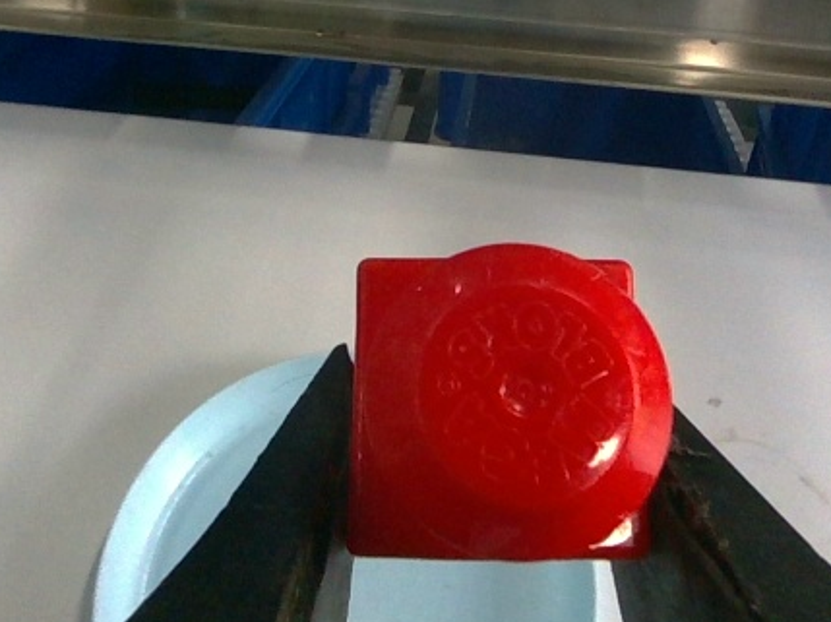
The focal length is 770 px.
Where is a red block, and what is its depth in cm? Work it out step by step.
Pixel: (516, 396)
Opposite edges: (355, 397), (670, 408)
Span in pixels = √((670 − 355)² + (408 − 397)²) = 315 px
Physical span ≈ 3.0 cm
Distance = focal length × physical span / span in pixels = 770 × 3.0 / 315 = 7.3 cm
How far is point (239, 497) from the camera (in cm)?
7.1
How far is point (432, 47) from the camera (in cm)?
42.2
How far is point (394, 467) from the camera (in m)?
0.07
